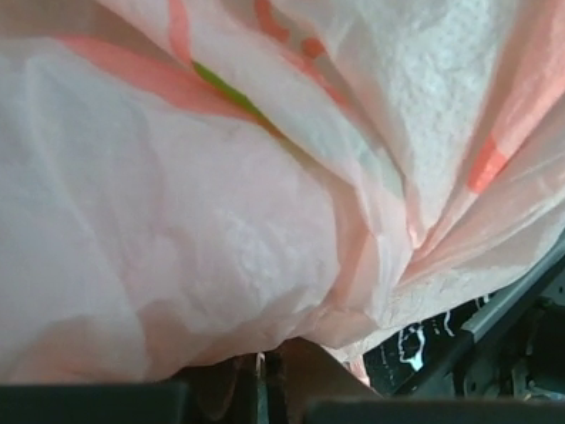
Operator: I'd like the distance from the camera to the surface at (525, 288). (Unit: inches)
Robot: 16.3 inches.
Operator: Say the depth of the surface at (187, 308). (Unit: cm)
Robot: 10.6 centimeters.
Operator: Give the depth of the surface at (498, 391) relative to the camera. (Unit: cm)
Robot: 37.7 centimeters.
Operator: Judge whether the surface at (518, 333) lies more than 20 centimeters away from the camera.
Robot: Yep.
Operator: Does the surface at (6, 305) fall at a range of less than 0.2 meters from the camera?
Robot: Yep.
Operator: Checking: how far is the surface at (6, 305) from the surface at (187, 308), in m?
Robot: 0.033 meters.
